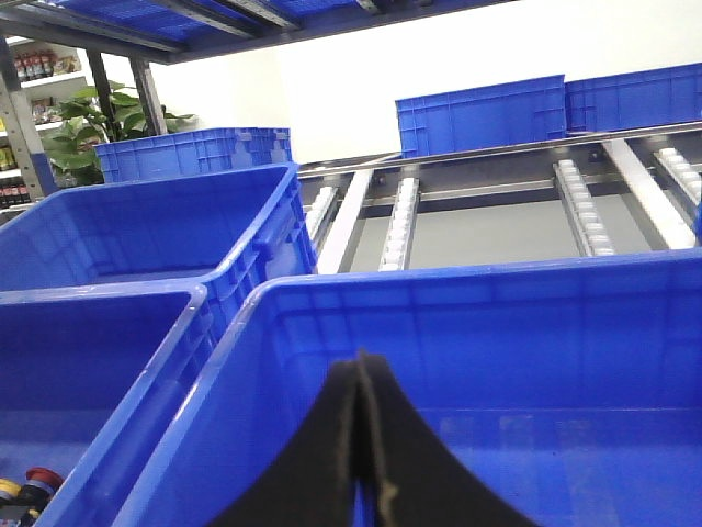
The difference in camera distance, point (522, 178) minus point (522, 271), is 0.649 metres.
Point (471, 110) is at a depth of 1.431 metres.
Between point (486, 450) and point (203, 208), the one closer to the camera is point (486, 450).
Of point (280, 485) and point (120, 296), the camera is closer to point (280, 485).
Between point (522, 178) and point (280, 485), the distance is 1.099 metres.
